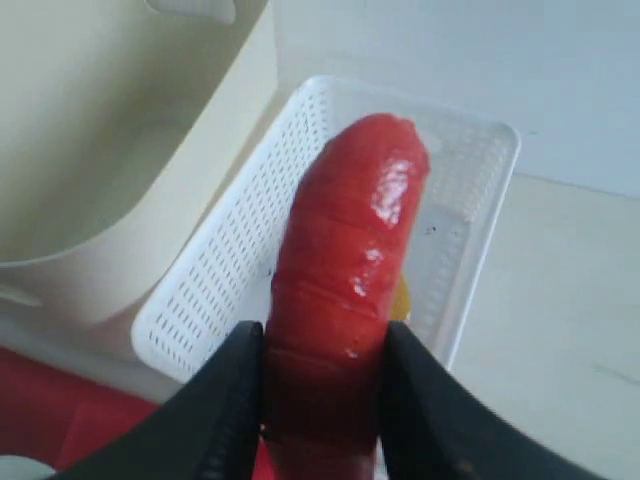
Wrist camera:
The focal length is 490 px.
At what distance from the camera does pixel [46, 358] appear? No need to be exact.
Answer: The depth is 322 millimetres.
Give the depth of pixel [630, 228] relative to the camera. No need to be exact.
Answer: Its depth is about 354 millimetres.
Is pixel [164, 158] nearer the camera than pixel [321, 16], or is it the reverse?
Answer: Pixel [321, 16] is closer to the camera.
Give me the range from the camera to pixel [606, 16]. No need to be exact.
Answer: About 269 millimetres from the camera.
Roughly how far is pixel [630, 228] from pixel [606, 16] in the actual scene? No need to be exact.
Answer: About 158 millimetres apart.
